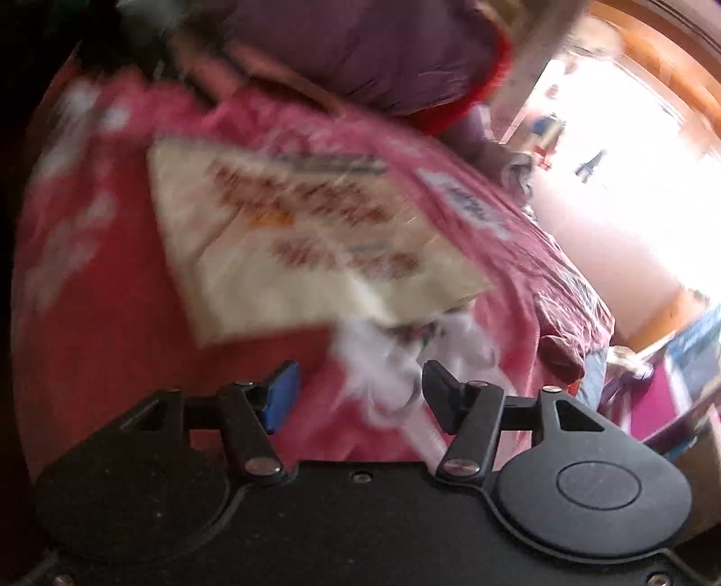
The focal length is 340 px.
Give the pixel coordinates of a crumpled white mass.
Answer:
(396, 356)

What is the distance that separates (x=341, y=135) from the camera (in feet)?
1.72

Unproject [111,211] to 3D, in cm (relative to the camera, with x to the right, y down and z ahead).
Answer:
(-17.6, -5.6, 18.1)

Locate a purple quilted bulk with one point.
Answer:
[360, 50]

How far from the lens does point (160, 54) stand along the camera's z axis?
182mm

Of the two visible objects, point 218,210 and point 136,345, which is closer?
point 136,345

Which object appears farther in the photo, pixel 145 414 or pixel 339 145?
pixel 339 145

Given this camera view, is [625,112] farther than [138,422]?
Yes

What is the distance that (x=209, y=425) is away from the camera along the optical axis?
81mm

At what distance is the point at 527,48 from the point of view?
5.732 ft

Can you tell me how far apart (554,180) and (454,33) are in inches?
105.61

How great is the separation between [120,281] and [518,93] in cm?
260.1

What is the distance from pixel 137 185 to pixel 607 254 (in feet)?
11.72

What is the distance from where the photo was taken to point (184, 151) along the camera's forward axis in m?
0.27

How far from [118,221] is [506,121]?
2.54 meters

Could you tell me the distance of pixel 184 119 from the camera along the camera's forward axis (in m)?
0.31

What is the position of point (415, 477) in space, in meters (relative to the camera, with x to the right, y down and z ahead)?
(0.010, 0.034, 0.055)

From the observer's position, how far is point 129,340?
0.15 metres

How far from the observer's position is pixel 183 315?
17.6cm
